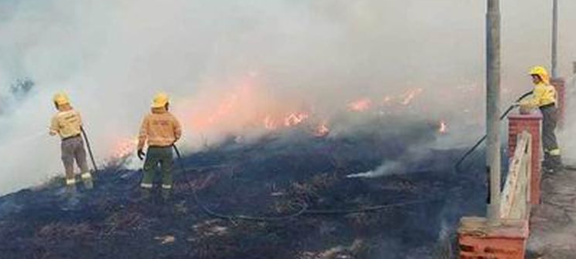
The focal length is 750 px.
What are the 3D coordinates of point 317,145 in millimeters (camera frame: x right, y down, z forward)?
(616, 333, 16169)

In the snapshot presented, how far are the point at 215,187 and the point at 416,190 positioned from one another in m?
3.37

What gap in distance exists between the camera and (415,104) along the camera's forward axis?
21.8m

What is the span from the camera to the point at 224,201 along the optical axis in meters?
12.1

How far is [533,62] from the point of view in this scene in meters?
24.8

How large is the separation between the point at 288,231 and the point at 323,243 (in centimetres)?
71

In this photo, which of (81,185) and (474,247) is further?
(81,185)

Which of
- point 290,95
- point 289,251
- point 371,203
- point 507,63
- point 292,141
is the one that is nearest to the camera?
point 289,251

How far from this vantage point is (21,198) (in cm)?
1305

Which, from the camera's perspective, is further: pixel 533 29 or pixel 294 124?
pixel 533 29

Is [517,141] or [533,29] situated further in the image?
[533,29]

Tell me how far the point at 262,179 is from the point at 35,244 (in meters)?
4.47

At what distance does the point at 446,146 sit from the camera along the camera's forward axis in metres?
16.0

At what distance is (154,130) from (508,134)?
5.40m

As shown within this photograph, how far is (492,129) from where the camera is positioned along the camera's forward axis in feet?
15.5

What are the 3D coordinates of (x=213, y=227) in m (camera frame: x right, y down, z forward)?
(-1.08, 1.41, 10.75)

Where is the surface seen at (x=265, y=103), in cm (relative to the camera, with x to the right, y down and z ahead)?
(-61, -69, 2005)

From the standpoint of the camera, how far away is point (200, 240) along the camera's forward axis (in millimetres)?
10177

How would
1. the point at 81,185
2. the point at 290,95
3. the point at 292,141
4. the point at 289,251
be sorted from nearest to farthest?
the point at 289,251 → the point at 81,185 → the point at 292,141 → the point at 290,95

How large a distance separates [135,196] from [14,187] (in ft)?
20.0

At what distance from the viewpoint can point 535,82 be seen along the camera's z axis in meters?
12.7

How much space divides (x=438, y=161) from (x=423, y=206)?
3.23 metres

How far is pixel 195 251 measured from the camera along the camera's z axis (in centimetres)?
968
